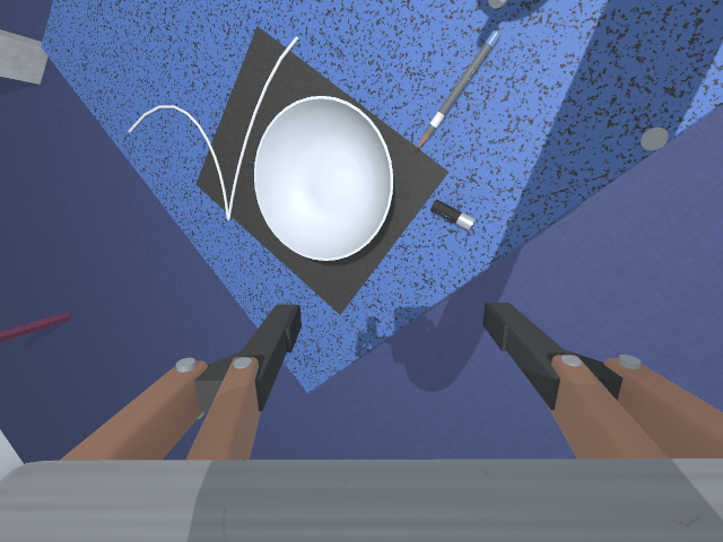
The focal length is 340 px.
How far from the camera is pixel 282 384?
1588 mm

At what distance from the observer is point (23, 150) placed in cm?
196.7

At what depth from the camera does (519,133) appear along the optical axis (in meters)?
0.35

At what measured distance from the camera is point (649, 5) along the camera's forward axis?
289 millimetres

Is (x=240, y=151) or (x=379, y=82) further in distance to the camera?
(x=240, y=151)

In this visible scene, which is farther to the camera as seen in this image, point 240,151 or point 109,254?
point 109,254

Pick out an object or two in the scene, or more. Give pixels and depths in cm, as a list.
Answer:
- bowl (323,177): 44.4 cm
- battery (453,215): 38.0 cm
- pen (460,86): 35.1 cm
- coin (654,139): 30.7 cm

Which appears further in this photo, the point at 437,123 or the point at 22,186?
the point at 22,186

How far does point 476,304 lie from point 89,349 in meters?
2.45

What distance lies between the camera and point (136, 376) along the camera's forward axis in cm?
206.7

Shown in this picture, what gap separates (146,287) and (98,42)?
1536 millimetres

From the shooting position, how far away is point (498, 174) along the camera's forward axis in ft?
1.20

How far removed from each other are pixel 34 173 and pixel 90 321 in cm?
92.5

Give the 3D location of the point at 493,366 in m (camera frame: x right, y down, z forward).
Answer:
(0.455, 0.330, 1.167)

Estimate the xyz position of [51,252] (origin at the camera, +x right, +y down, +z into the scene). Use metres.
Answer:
(-1.938, -0.116, 2.109)

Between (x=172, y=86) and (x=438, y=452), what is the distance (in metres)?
1.43

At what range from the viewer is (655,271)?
3.028 feet

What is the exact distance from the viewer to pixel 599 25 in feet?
1.00
